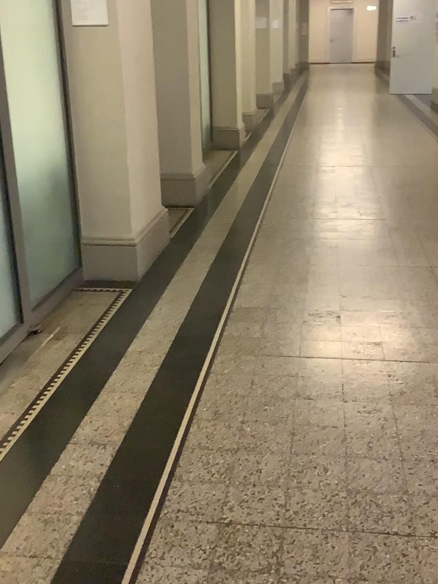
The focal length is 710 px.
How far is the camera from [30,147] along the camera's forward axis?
3794 millimetres

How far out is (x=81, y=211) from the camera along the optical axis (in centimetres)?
452

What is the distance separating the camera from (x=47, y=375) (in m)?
3.30

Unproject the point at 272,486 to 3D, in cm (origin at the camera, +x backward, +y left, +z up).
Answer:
(-248, -18, -66)

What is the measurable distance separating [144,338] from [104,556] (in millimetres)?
1580

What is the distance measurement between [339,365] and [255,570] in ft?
4.46

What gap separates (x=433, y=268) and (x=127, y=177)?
200 cm

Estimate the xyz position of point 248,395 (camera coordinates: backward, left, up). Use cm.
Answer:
(-308, -13, -44)

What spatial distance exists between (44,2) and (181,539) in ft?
9.95

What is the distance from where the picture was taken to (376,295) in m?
4.10

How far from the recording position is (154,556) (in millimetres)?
2180

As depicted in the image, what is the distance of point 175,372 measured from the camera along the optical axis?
10.9 feet

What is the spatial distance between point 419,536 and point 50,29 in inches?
132

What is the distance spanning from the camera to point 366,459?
8.53 feet

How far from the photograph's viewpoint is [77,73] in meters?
4.16

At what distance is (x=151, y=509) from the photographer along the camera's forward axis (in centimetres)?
237

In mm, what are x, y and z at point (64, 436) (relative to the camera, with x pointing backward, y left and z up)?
(-2818, 593, -550)

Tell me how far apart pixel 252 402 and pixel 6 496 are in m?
1.03
